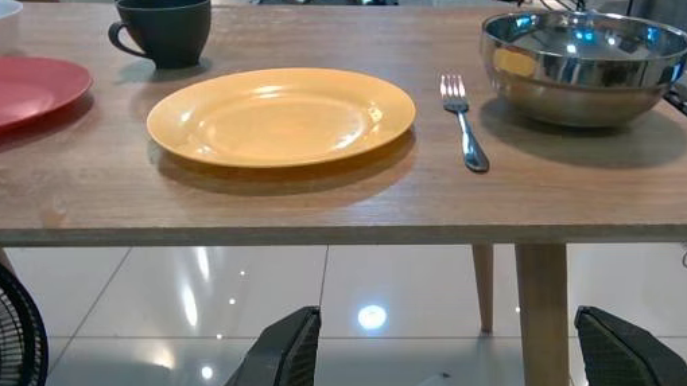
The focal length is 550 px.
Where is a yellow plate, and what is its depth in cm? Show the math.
Location: (276, 116)
Edges: (147, 118), (412, 118)
Span in the image = 412 - 147 = 265 px
Actual span ~ 19.9 cm
Depth = focal length * actual span / span in the image = 550 * 19.9 / 265 = 41.3 cm
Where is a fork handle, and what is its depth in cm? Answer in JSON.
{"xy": [474, 156], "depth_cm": 38.8}
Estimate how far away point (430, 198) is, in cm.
34.9
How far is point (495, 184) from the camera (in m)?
0.363
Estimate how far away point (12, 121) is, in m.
0.407
